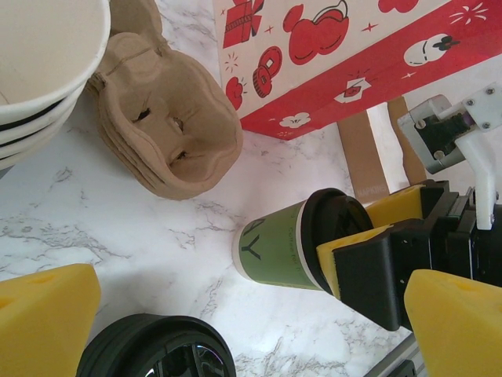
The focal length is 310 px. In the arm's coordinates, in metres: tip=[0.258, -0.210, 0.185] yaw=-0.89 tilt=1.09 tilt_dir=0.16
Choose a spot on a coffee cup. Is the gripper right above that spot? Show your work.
Coffee cup: at (279, 249)
Where the gripper would land: (82, 291)
Gap right in the picture ≈ 0.125 m
Gap up in the picture ≈ 0.037 m
Picture right, in the arm's axes = (cos(yaw), sin(yaw)) = (cos(-0.89), sin(-0.89)) = (0.629, -0.777)
Picture up, in the arm's axes = (-sin(yaw), cos(yaw)) = (0.777, 0.629)
Move = gap right × picture right + gap up × picture up = 0.125 × (0.629, -0.777) + 0.037 × (0.777, 0.629) = (0.107, -0.074) m
New position = tip + move = (0.258, -0.210) + (0.107, -0.074) = (0.365, -0.284) m
Length of the move = √(0.107² + (-0.074)²) = 0.130 m
Lined up (within 0.02 m)? 0.130 ≥ 0.02, so no
